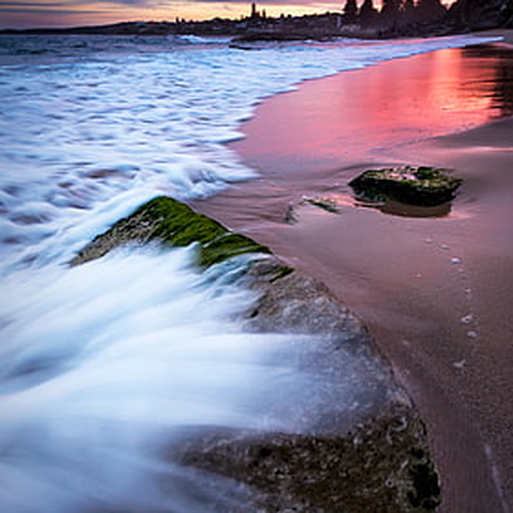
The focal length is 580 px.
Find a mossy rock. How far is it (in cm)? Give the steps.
Pixel: (173, 233)
Endpoints: (81, 250), (268, 250)
Span in pixels = 268 − 81 = 187 px
Physical span ≈ 67.0 cm
Depth = focal length × physical span ÷ span in pixels = 580 × 67.0 ÷ 187 = 207.8 cm
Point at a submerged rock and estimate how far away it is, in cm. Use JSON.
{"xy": [286, 477], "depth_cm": 101.7}
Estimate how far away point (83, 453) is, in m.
1.193
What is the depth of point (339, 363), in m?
1.167
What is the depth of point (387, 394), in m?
1.096
